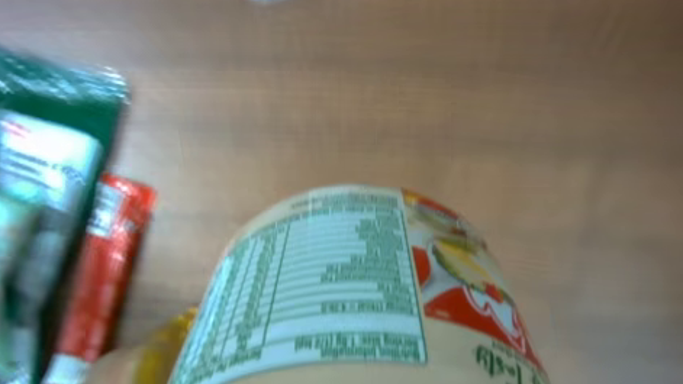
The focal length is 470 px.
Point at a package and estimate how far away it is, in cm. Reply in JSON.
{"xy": [123, 205], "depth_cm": 31.1}
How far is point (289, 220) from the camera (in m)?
0.090
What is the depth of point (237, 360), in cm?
6.7
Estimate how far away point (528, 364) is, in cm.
7.3
